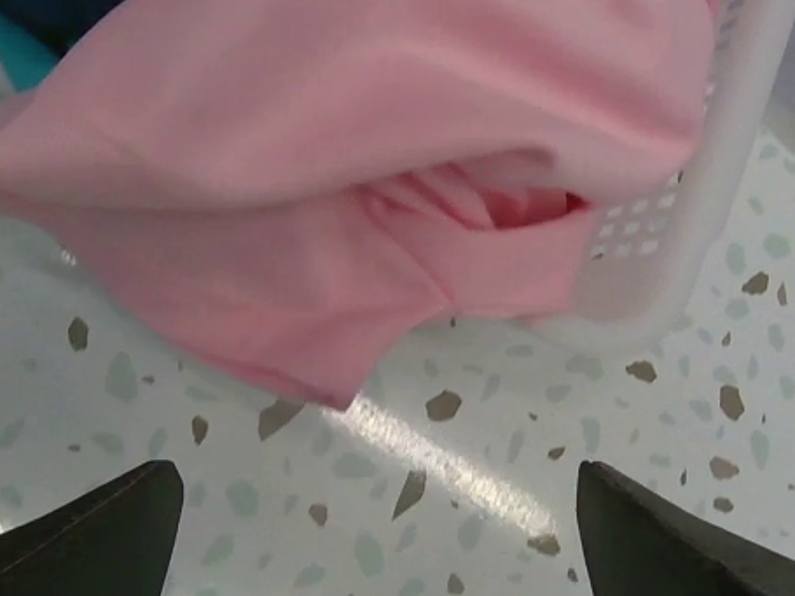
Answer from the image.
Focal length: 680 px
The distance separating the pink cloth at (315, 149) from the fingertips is 0.074 m.
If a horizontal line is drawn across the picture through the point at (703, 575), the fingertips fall above it.
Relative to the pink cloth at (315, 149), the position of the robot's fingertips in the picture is lower.
